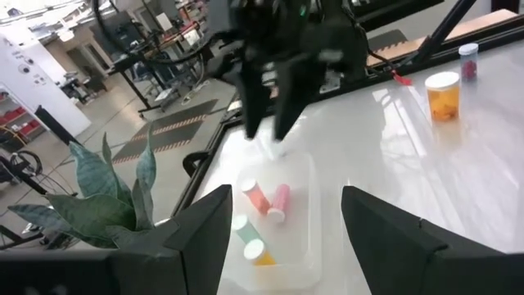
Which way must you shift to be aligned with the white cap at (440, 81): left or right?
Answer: Right
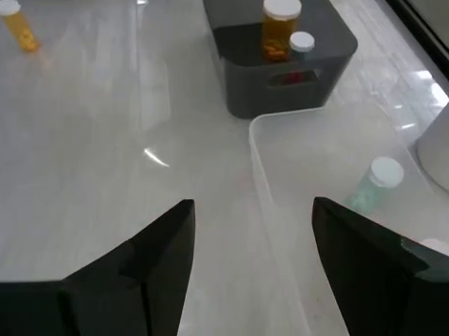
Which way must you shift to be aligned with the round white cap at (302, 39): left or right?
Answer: Right
